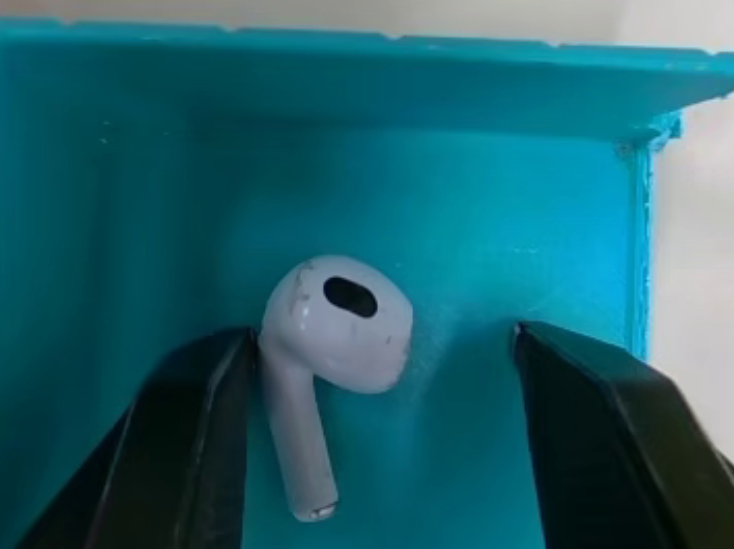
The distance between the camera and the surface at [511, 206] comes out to 4.2 in.
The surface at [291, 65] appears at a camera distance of 2.9 in.
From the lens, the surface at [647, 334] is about 4.3 in away.
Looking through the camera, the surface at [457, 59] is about 2.9 in away.
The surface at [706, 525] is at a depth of 2.5 in.
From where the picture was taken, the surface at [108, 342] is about 3.8 in away.
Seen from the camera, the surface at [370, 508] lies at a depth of 4.1 in.
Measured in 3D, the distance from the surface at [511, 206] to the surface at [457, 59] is 1.4 in.
